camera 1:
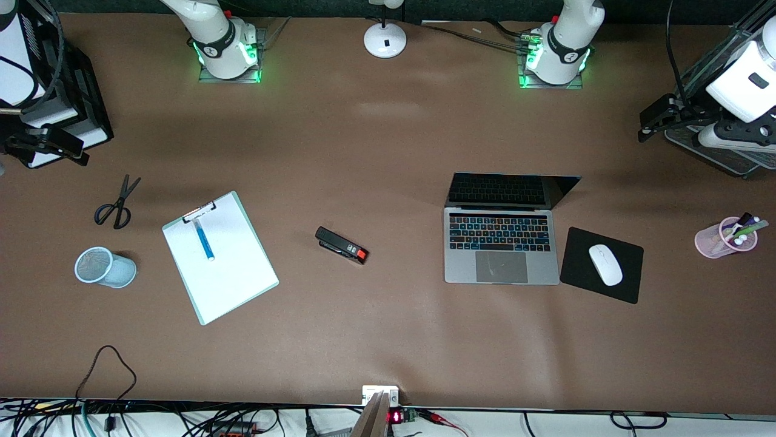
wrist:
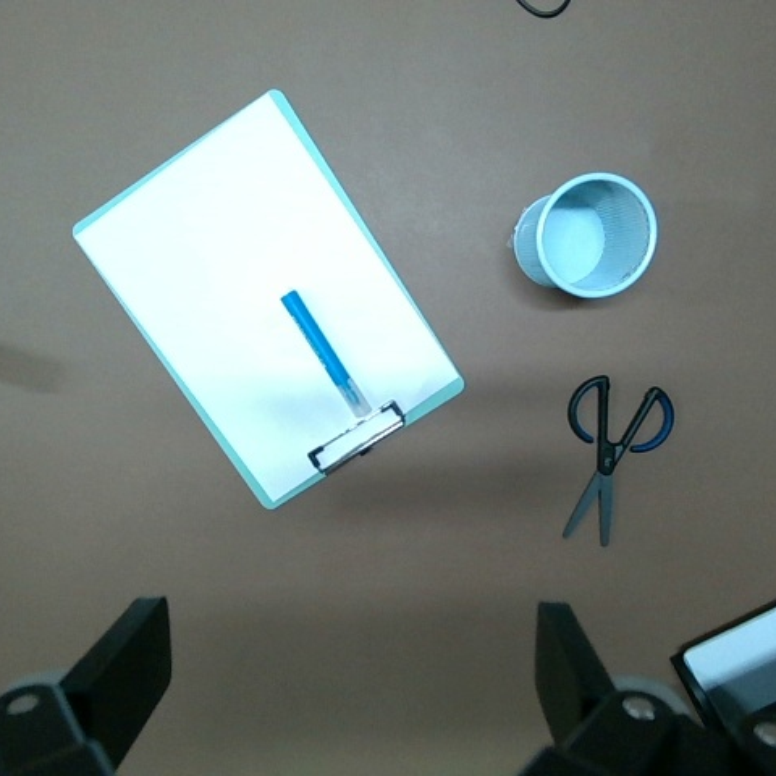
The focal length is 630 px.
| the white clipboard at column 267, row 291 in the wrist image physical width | 22.1 centimeters |
